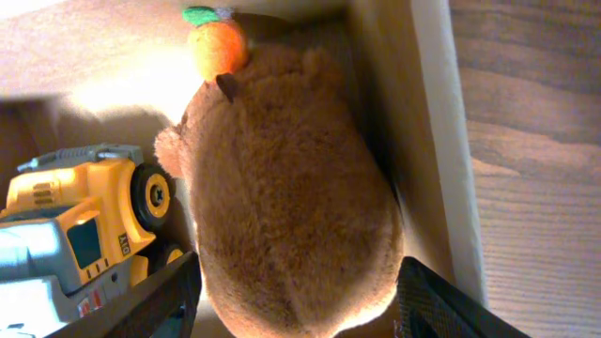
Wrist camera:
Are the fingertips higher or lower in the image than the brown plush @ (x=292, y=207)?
lower
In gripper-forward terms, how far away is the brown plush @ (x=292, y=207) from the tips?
about 0.013 metres
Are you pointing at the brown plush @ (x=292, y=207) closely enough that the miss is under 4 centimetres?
yes
